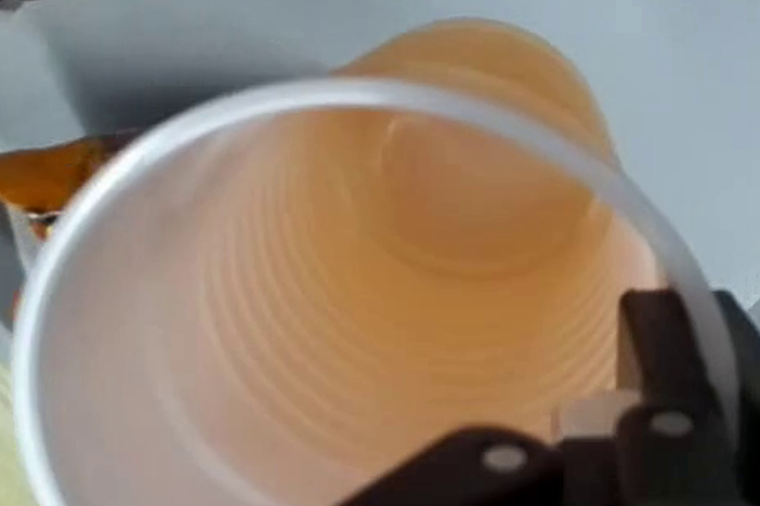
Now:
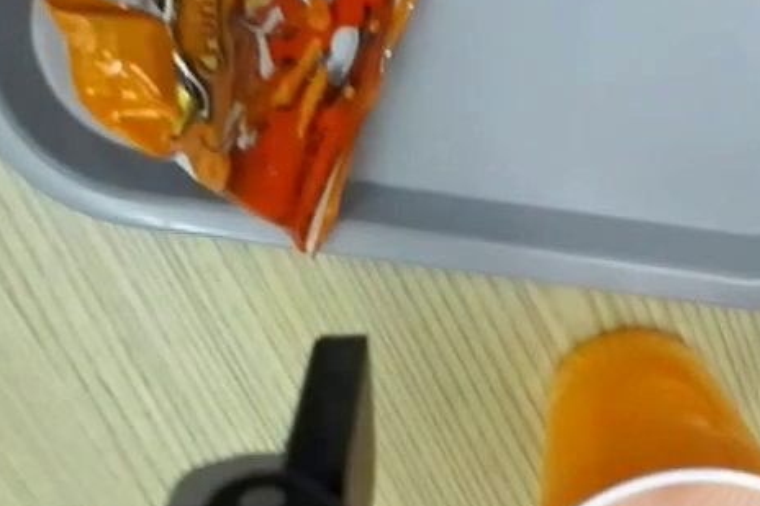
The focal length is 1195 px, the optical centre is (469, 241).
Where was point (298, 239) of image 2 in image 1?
hidden
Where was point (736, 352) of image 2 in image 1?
hidden
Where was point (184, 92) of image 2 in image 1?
hidden
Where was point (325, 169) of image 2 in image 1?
hidden
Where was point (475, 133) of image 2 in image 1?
hidden
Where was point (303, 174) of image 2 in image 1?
hidden
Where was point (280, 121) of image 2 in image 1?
hidden
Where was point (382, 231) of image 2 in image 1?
hidden
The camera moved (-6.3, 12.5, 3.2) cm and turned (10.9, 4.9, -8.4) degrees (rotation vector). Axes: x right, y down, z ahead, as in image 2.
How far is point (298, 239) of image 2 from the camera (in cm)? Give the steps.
Same point in image 1: hidden, so can't triangulate
Estimated depth ≈ 36.1 cm
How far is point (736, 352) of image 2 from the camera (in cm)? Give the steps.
Same point in image 1: hidden, so can't triangulate
Estimated depth ≈ 40.9 cm
